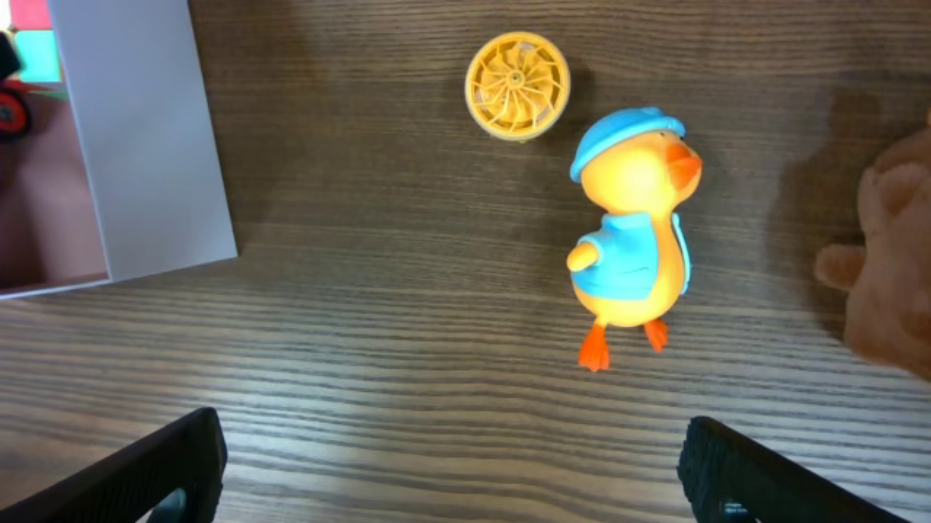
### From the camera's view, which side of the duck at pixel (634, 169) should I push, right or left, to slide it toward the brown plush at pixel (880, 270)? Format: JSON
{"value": "left"}

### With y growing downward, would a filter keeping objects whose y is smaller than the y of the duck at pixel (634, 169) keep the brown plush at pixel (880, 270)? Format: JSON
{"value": "no"}

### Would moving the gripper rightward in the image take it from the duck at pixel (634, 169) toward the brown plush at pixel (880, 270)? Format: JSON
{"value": "yes"}

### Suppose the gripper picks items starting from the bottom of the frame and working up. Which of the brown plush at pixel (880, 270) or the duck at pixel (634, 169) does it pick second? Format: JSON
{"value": "the duck"}

